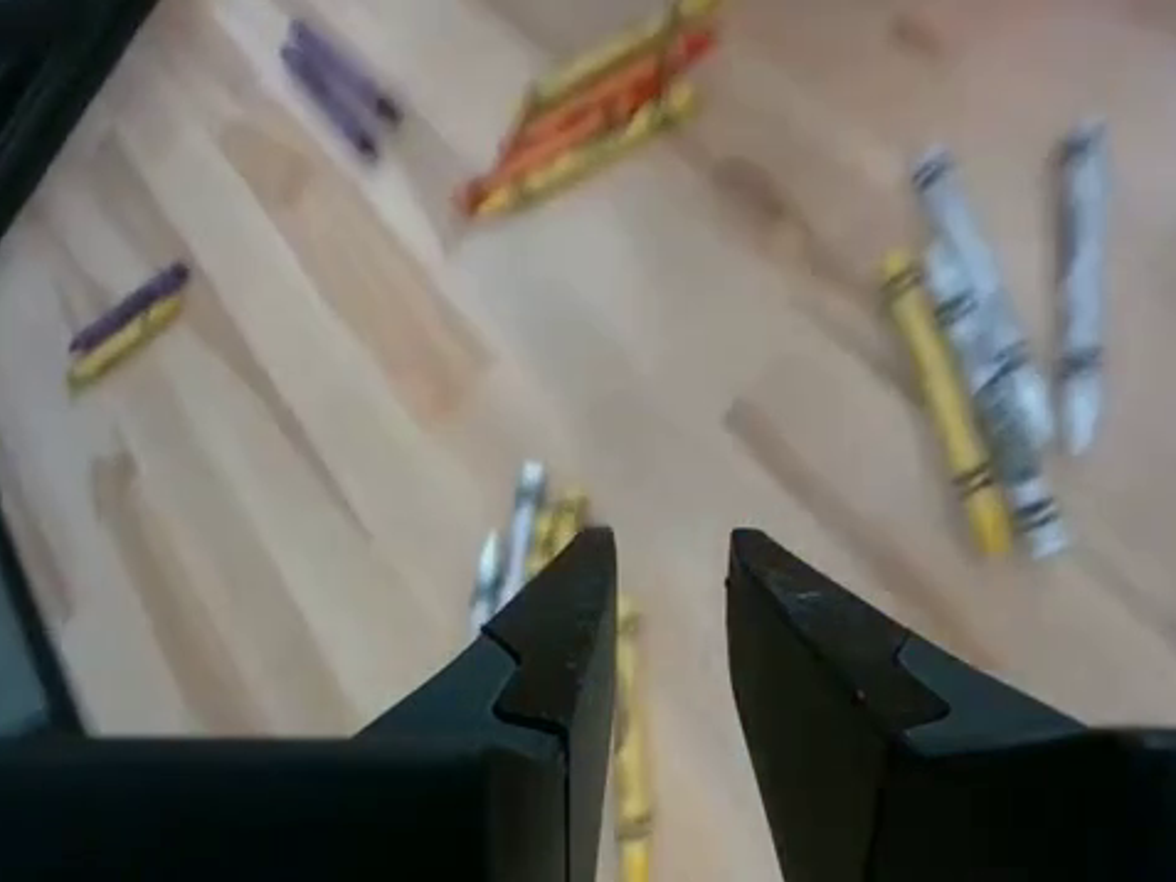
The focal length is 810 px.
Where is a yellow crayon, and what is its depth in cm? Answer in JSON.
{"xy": [901, 269], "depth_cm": 23.4}
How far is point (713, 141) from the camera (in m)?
0.274
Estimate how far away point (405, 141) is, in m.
0.341
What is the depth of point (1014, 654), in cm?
21.1
